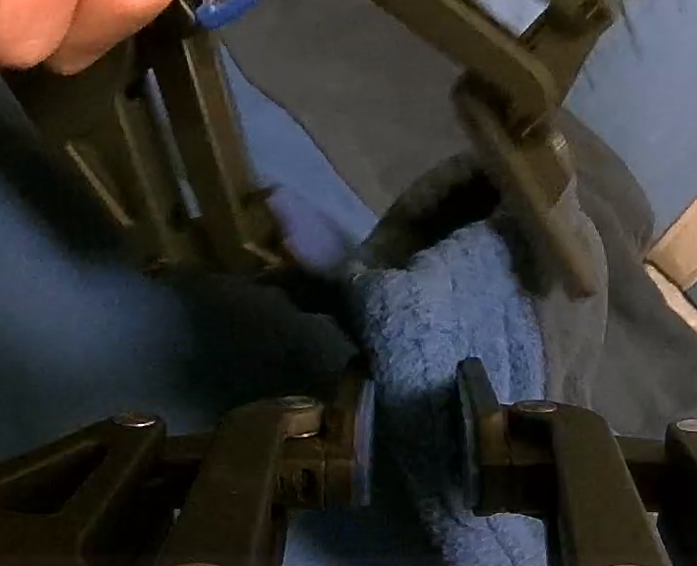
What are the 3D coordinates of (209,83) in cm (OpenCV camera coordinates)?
(-3.3, -4.6, 16.6)

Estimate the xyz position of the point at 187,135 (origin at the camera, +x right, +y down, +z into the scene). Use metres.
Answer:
(-0.039, -0.035, 0.171)

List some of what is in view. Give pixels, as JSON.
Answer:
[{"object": "cuff", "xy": [452, 298]}]

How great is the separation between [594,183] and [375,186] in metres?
0.146

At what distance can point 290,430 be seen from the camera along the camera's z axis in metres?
0.099

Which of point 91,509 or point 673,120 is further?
point 673,120

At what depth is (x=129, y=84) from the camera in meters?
0.167

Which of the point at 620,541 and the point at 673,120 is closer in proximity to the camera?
the point at 620,541

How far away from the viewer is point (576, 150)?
453 millimetres

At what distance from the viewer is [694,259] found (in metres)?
0.496

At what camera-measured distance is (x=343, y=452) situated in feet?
0.328

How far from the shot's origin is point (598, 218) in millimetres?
416

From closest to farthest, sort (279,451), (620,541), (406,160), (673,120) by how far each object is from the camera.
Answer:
(620,541) < (279,451) < (406,160) < (673,120)

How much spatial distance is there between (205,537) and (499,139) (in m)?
0.111

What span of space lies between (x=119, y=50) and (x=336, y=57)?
0.278 m

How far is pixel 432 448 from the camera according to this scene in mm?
130

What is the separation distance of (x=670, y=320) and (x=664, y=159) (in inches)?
6.03

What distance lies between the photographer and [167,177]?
181 mm
